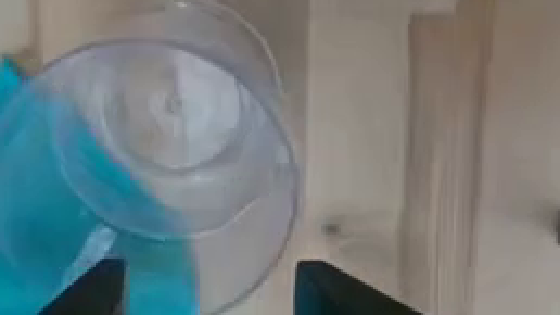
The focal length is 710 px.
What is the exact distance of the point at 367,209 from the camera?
248mm

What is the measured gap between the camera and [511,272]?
0.257m

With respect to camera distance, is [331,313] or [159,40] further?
[159,40]

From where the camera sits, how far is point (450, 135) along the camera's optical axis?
9.44 inches

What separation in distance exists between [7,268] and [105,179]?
0.049m

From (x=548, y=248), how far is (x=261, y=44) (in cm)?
11.8

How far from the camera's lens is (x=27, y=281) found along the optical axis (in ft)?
0.780

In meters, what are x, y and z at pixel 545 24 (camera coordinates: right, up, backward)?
(0.078, 0.040, -0.228)

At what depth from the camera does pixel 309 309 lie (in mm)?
104

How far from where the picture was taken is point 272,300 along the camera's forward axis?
0.261 metres

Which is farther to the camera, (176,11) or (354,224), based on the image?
(354,224)

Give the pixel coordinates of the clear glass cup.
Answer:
[144, 146]

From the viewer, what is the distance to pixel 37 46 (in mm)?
228

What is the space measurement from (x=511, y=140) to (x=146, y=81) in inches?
4.63

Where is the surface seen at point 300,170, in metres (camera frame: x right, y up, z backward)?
(0.006, -0.004, -0.244)

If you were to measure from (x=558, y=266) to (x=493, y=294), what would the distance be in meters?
0.023

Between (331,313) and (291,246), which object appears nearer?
(331,313)

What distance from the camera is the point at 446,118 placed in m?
0.238
